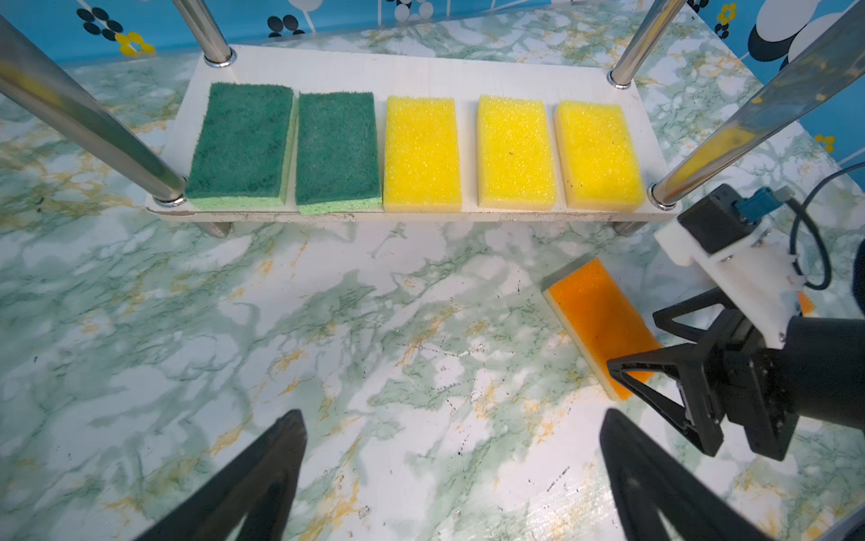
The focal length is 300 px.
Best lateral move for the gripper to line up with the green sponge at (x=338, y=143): left.
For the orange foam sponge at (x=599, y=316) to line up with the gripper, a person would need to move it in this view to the left.
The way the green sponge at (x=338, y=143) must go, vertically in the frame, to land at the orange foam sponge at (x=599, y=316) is down.
